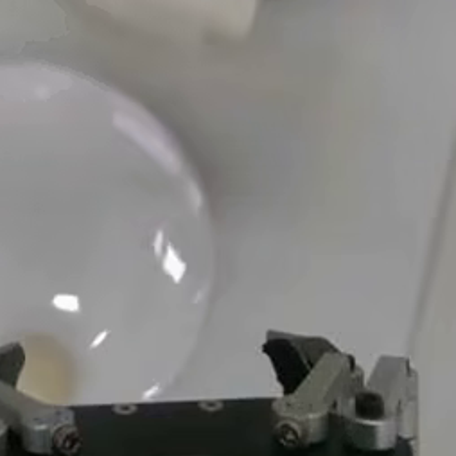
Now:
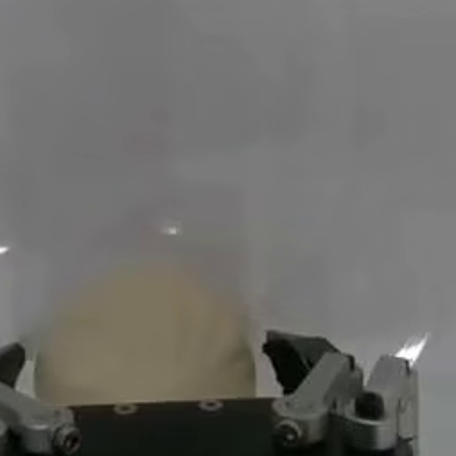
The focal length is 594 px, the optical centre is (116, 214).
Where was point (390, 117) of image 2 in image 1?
[150, 296]
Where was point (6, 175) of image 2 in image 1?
out of view
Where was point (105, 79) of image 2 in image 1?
[26, 252]
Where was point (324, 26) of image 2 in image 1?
[129, 250]
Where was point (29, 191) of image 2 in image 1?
out of view
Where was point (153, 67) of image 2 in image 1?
[49, 251]
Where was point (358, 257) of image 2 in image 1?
[121, 355]
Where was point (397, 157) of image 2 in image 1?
[149, 314]
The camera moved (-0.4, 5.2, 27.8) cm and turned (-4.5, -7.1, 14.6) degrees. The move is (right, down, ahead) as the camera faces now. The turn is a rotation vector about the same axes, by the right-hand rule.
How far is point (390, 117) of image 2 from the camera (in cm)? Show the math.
In image 1: (150, 296)
Lens distortion: small
With the camera's turn undone = (150, 296) rotated by (4.5, 7.1, -14.6) degrees = (237, 230)
Parallax in x = 237 - 390 = -153 px
Pixels from centre = 237 - 116 = 121 px
Depth = (focal length * move right - pixels from centre * move ahead) / parallax = (594 * (-0.4) - 121 * 27.8) / (-153) = (-237.6 - 3363.8) / (-153) = -3601.4 / (-153) = 23.5 cm
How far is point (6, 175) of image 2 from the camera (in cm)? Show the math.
In image 1: out of view, so can't triangulate
Depth by eye: about 21.5 cm
